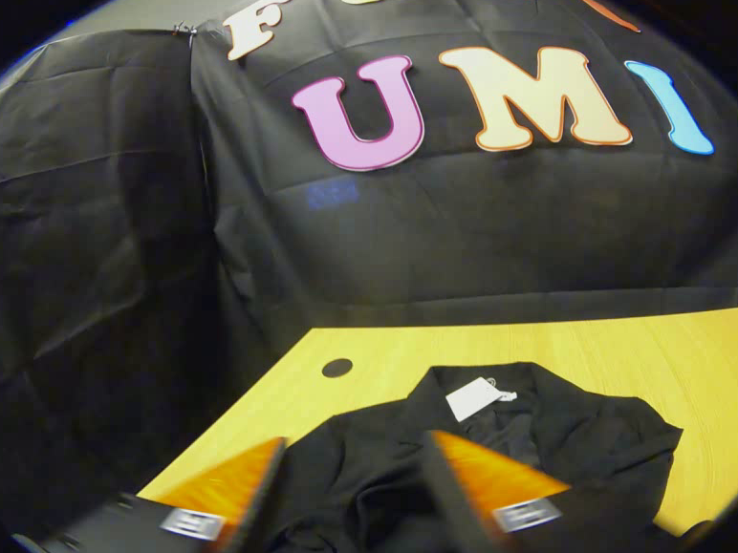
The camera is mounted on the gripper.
the single white tag seen at (474, 398) camera distance = 34 cm
viewer distance to the surface at (206, 351) = 79 cm
camera distance the surface at (180, 240) minus the yellow wooden table seen at (603, 341) = 39 cm
the surface at (507, 414) distance from viewpoint = 30 cm
depth of the surface at (434, 409) = 34 cm
